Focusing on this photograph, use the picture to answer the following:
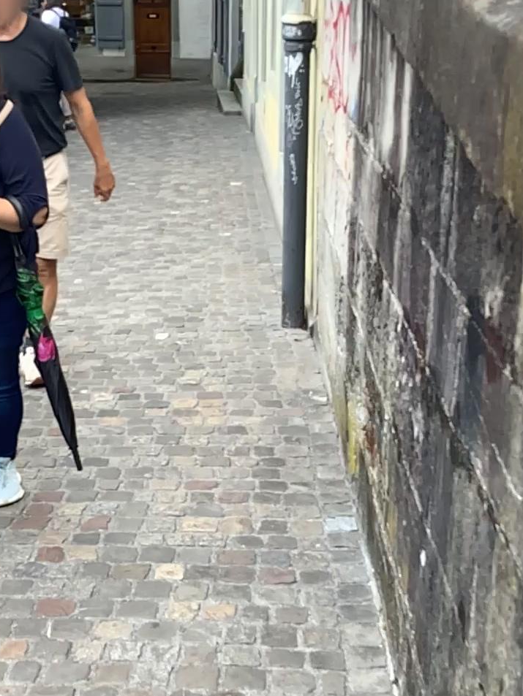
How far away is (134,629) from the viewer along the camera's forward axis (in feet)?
9.05

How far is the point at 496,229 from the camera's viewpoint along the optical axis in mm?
1659

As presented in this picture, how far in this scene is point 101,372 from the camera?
4700 mm

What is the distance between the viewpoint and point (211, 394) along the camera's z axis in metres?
4.47

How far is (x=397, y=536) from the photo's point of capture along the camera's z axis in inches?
106

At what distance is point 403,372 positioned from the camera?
261 cm

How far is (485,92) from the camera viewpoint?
1.33 meters

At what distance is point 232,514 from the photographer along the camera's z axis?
3402mm
